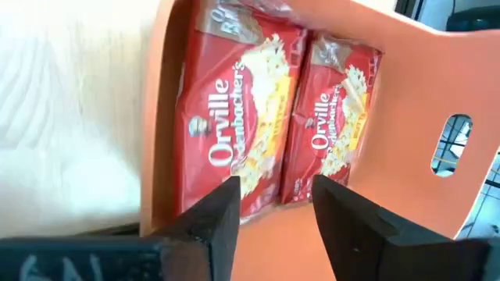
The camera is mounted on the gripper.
Prompt: The red popcorn packet seen at <341, 67>: left or right of the hand?
Response: right

Prompt: The red popcorn packet seen at <341, 67> - up or down from the gripper's centerline in the wrist image?
Response: up

Prompt: Given the gripper's current pointing direction, how far ahead of the fingertips is the red popcorn packet seen at <341, 67>, in cm? Roughly is fine.
Response: 13 centimetres

